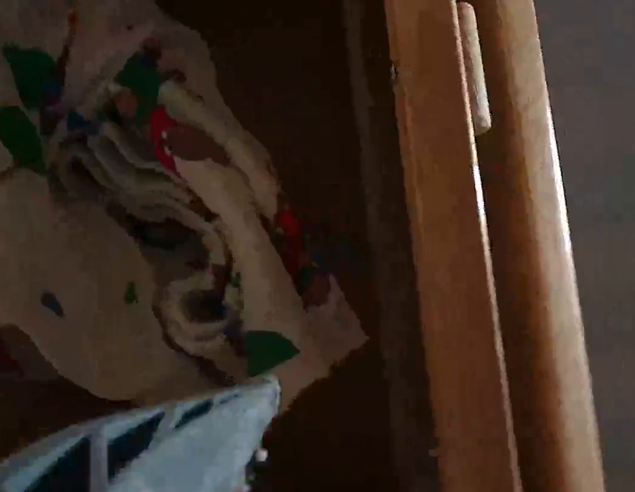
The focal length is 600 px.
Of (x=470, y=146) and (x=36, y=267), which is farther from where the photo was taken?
(x=36, y=267)

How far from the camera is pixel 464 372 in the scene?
0.508 feet

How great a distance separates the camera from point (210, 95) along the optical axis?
300 millimetres

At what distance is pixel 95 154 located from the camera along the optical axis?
23.8 cm

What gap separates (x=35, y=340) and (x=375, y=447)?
0.663 ft

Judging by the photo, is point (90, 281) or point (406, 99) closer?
point (406, 99)

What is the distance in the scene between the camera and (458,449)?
0.154m

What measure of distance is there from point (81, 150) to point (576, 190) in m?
0.948

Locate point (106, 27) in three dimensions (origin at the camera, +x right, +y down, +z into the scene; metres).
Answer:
(-0.090, -0.090, 0.257)

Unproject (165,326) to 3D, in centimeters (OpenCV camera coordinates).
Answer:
(-5.7, 3.0, 23.3)

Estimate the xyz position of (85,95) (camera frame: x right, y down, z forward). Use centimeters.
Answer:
(-9.0, -5.7, 23.9)

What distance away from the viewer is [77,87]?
23.9 centimetres

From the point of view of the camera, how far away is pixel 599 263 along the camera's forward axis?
3.285ft

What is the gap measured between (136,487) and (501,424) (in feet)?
0.334

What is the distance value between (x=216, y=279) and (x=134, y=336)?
0.035 meters

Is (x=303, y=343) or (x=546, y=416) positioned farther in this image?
(x=303, y=343)

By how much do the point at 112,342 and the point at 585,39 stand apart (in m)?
1.074

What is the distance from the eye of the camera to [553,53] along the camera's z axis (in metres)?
1.029

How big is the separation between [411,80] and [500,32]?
0.167ft

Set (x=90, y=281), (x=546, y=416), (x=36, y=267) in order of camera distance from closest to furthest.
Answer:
(x=546, y=416), (x=36, y=267), (x=90, y=281)

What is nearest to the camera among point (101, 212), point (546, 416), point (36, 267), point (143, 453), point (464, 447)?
point (143, 453)

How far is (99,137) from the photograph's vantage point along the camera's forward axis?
238mm

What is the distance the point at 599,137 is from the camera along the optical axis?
3.343 ft
